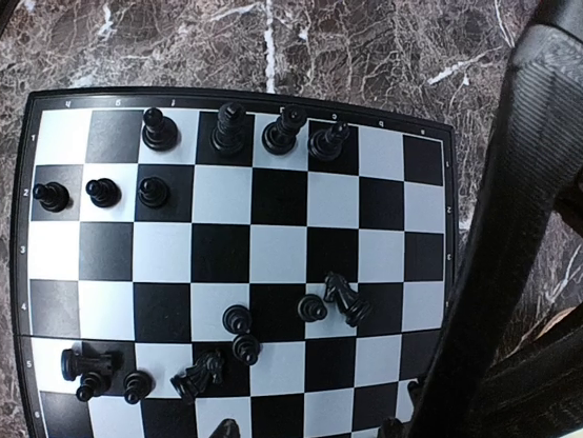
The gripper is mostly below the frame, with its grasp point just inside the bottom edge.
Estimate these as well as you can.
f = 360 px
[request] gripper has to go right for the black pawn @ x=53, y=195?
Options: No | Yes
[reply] No
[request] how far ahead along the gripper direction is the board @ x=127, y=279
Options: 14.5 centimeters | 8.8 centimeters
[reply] 8.8 centimeters
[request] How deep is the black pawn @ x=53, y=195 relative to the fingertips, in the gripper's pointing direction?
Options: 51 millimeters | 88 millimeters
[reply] 88 millimeters
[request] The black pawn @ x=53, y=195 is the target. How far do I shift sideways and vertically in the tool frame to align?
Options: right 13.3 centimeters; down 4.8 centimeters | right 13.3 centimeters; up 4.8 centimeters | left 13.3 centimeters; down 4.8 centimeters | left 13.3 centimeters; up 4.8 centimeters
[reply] left 13.3 centimeters; up 4.8 centimeters
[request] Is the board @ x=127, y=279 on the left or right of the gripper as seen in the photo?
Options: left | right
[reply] left
